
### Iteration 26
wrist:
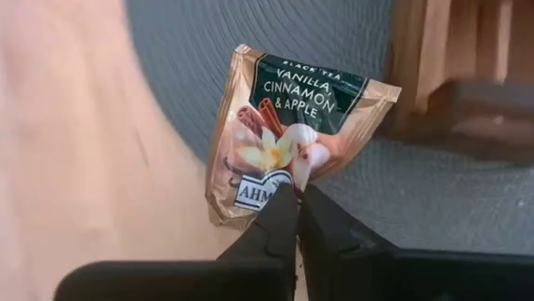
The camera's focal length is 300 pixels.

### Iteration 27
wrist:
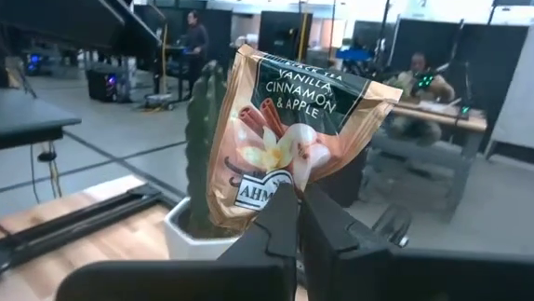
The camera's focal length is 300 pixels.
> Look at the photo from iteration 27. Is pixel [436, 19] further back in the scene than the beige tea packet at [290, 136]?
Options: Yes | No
Yes
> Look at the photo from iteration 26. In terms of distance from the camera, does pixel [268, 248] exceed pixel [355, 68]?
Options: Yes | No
No
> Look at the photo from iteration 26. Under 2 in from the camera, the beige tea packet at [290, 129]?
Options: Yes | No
No
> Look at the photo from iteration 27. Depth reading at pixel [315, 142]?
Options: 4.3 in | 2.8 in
4.3 in
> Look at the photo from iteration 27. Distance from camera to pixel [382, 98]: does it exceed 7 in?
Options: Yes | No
No
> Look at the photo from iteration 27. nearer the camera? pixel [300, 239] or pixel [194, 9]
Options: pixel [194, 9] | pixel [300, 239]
pixel [300, 239]
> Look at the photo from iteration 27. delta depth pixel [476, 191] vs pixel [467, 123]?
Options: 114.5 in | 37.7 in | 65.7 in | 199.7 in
37.7 in
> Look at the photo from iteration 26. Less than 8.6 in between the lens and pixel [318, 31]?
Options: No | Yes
Yes
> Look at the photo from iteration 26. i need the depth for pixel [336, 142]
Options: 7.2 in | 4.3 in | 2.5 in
4.3 in
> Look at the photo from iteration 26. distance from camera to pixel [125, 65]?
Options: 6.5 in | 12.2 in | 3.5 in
6.5 in
